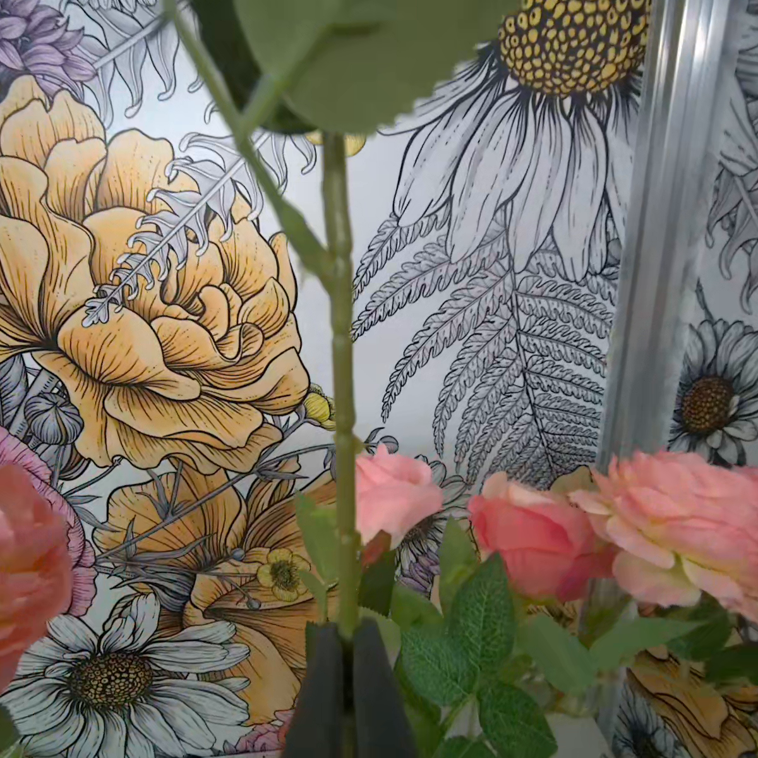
Would a left-to-right scan of this photo reach the pink ruffled bloom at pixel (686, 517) before the pink rose at pixel (530, 527)?
no
If someone accidentally deleted half the image and the pink ruffled bloom vanished, which half went, left or right?
right
If this photo were rotated 180 degrees, would the pink rose at pixel (530, 527) end up left of centre?
yes
